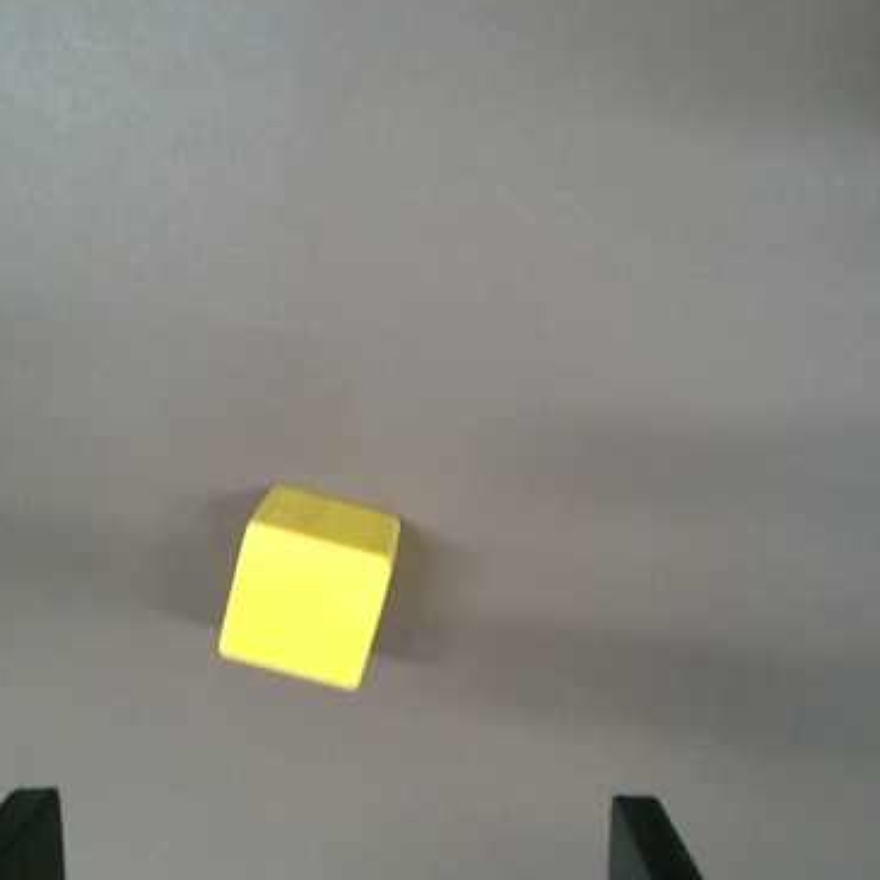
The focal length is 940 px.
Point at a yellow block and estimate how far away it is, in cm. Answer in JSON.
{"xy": [317, 558], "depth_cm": 30.6}
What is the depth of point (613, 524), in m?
0.35
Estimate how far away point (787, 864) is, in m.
0.38
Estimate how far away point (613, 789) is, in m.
0.38
